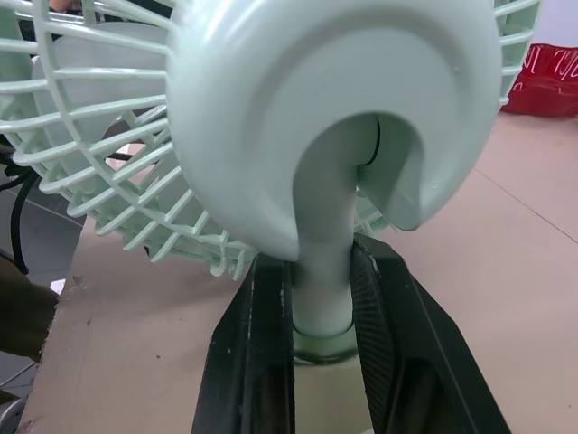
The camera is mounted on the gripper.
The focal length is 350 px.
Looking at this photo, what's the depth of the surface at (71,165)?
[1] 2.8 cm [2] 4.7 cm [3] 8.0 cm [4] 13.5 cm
[3]
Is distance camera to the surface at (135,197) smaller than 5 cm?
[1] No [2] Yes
[1]
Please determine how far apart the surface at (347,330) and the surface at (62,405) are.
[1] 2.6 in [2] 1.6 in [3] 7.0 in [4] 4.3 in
[3]
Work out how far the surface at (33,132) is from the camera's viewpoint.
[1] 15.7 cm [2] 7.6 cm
[2]
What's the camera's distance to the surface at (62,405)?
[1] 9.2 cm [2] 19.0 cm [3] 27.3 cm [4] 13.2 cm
[2]
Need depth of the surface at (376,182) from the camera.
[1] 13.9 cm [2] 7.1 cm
[2]
